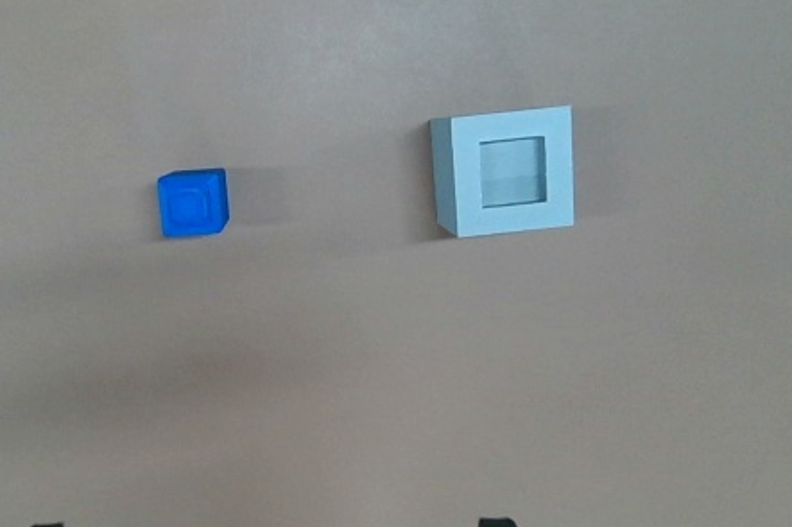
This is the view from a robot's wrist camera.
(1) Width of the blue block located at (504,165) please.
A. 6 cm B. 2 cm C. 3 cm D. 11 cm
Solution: D.
